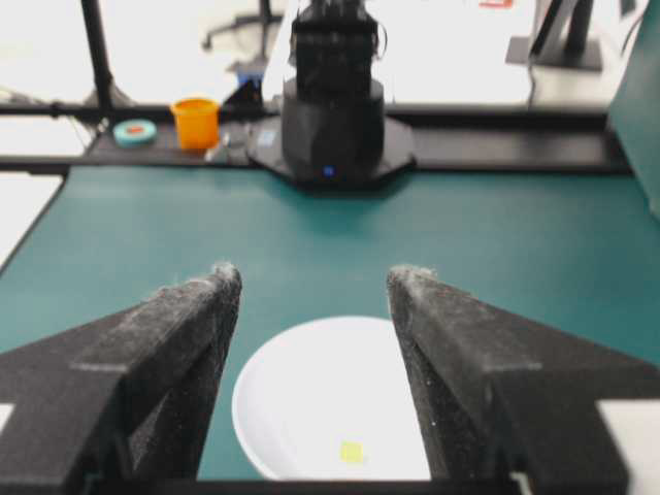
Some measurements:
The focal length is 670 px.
**Question:** In the actual world, pixel 372,374 is how far from pixel 315,165?
a: 24.0 inches b: 14.7 inches c: 9.0 inches d: 5.5 inches
**Answer:** b

**Question:** Find the depth of pixel 323,273.
a: 12.8 inches b: 24.3 inches
**Answer:** b

**Question:** how far apart pixel 399,145 and pixel 323,273
a: 11.1 inches b: 6.9 inches c: 2.6 inches d: 4.3 inches
**Answer:** a

**Question:** What distance is pixel 173,202 from the camera at?
a: 117.1 inches b: 57.8 inches c: 28.5 inches d: 237.3 inches
**Answer:** c

**Question:** I'm wondering how far pixel 361,74 is from pixel 221,175.
a: 4.0 inches b: 8.0 inches
**Answer:** b

**Question:** Range to pixel 361,74?
a: 18.2 inches b: 31.0 inches
**Answer:** b

